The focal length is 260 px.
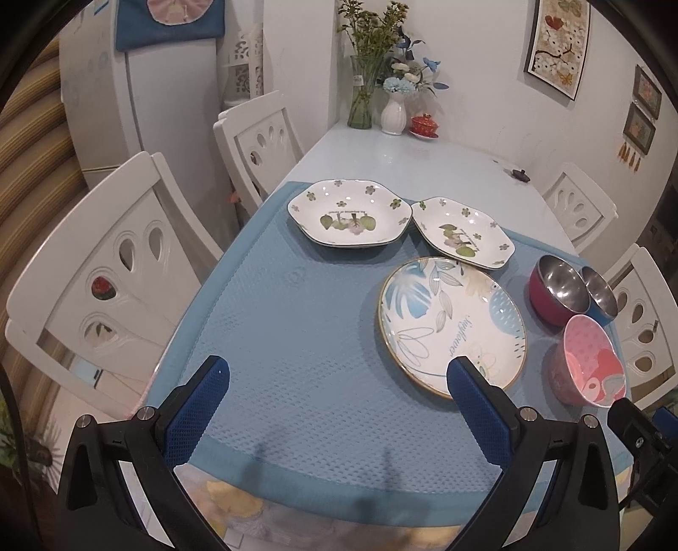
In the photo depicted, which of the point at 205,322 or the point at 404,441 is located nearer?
the point at 404,441

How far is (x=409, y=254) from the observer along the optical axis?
0.381m

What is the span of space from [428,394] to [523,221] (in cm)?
53.3

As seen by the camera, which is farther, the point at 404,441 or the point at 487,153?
the point at 487,153

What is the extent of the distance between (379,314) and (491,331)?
6.27 inches

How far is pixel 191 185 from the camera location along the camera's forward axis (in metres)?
0.921

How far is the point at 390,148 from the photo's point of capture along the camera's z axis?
2.330 ft

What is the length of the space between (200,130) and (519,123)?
129.5cm

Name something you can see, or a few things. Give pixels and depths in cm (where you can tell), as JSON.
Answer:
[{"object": "blue mat", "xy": [296, 330], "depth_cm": 28.7}, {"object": "large round plate", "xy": [451, 322], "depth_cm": 29.9}, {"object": "blue steel bowl", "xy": [598, 296]}, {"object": "desk", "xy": [402, 157], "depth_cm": 67.1}, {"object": "red steel bowl", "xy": [559, 293], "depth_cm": 30.8}, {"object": "six-sided flowered plate", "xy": [350, 213], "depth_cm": 42.7}]

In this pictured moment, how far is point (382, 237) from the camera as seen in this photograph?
1.257 ft

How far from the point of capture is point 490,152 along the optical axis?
2.747 ft

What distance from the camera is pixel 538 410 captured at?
222 mm

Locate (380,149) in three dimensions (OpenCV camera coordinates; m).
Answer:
(0.131, -0.394, 0.695)

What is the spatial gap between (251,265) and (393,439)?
27.9 centimetres

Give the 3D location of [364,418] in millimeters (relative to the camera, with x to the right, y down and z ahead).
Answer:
(28, 132, 227)

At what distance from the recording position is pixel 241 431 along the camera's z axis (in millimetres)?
208

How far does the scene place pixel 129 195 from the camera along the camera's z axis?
0.894ft

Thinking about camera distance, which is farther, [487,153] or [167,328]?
[487,153]
